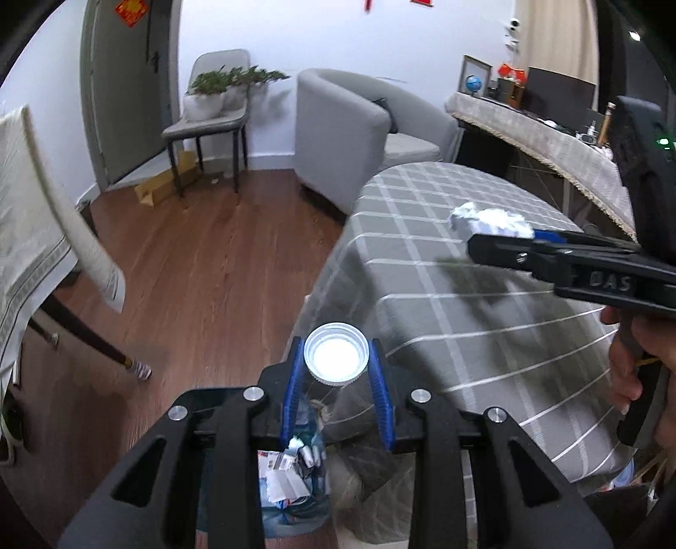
- What's the z-distance of the spot at pixel 287,121 from the camera? Answer in a sentence.
- The spot at pixel 287,121 appears at a camera distance of 53.8 in.
- How far is the spot at pixel 210,226 from me, looking through this camera? Answer in a sentence.
- The spot at pixel 210,226 has a depth from the camera of 42.2 in.
- Let me know the depth of the spot at pixel 289,170. Answer in a sentence.
- The spot at pixel 289,170 lies at roughly 61.7 in from the camera.
- quick check: the spot at pixel 200,99 or the spot at pixel 436,229 closer to cam? Answer in a sentence.
- Of the spot at pixel 200,99 and the spot at pixel 436,229, the shallower in depth is the spot at pixel 436,229.
- Distance of the spot at pixel 291,269 from the lens? Answer in a sentence.
- Seen from the camera, the spot at pixel 291,269 lies at a depth of 36.2 in.
- Give the depth of the spot at pixel 258,276 relative to the camera. Answer in a sentence.
- From the look of it, the spot at pixel 258,276 is 34.6 in from the camera.
- Straight-line distance, the spot at pixel 258,276 to the spot at pixel 210,226? Answer in a sentence.
- The spot at pixel 258,276 and the spot at pixel 210,226 sit about 16.9 in from each other.
